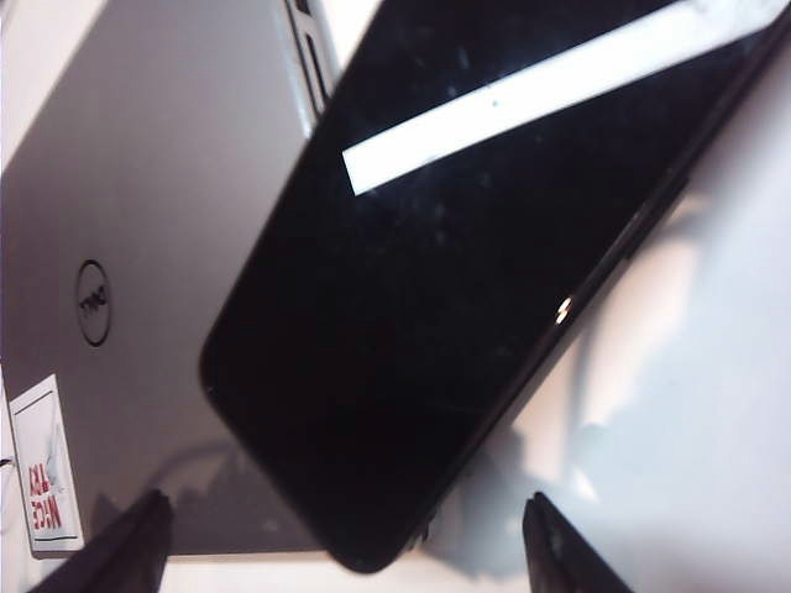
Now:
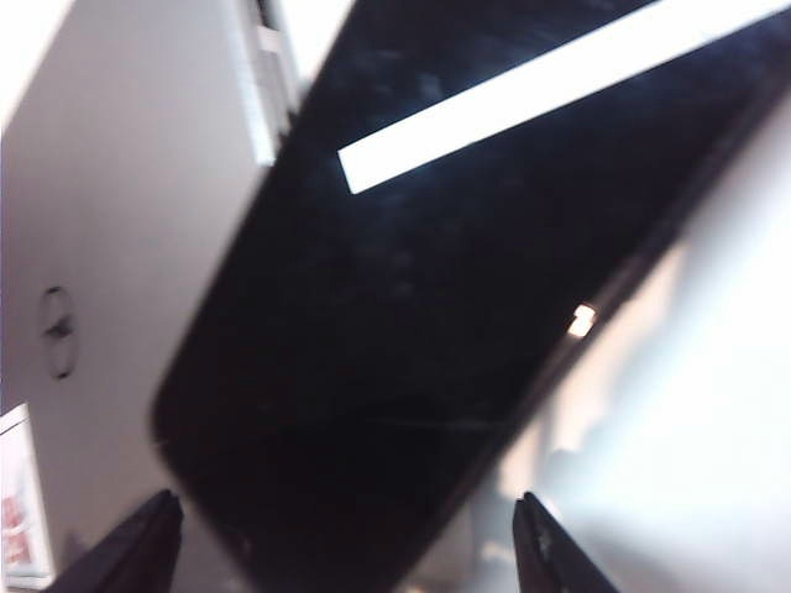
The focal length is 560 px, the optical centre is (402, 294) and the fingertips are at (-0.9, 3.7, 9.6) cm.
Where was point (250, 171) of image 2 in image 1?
[297, 142]
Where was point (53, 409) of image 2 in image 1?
[87, 377]
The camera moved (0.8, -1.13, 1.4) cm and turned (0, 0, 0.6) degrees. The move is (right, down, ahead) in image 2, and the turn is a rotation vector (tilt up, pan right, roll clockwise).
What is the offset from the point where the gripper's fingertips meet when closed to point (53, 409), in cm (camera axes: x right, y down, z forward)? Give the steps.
Match in image 1: (87, 377)
Lens distortion: small
With the camera's turn undone = (87, 377) rotated by (0, 0, -0.6) degrees = (88, 380)
Parallax in x = 88 - 53 = 35 px
Pixels from centre = 88 - 402 = -314 px
Depth = (focal length * move right - pixels from centre * move ahead) / parallax = (560 * 0.8 - (-314) * 1.4) / 35 = (448 - (-439.6)) / 35 = 887.6 / 35 = 25.4 cm
Right of the camera = (x - centre x) * depth / focal length = (53 - 402) * 25.4 / 560 = -15.8 cm
Down from the camera = (y - centre y) * depth / focal length = (409 - 294) * 25.4 / 560 = 5.2 cm
From the fingertips = (right, down, depth) - fingertips = (-15.8, 5.2, 25.4) - (-0.9, 3.7, 9.6) = (-14.9, 1.5, 15.8) cm
Between the fingers? no
